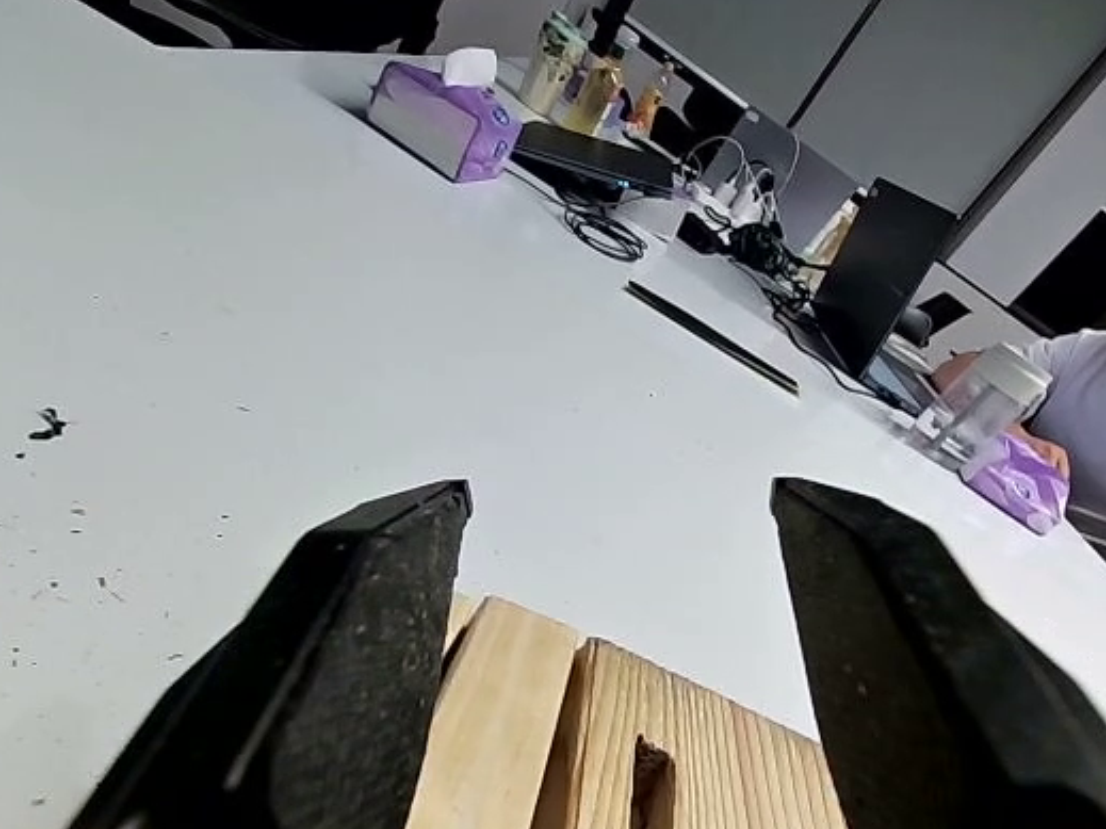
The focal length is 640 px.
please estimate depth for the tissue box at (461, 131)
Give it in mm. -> around 541 mm
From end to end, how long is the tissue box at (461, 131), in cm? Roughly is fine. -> around 12 cm
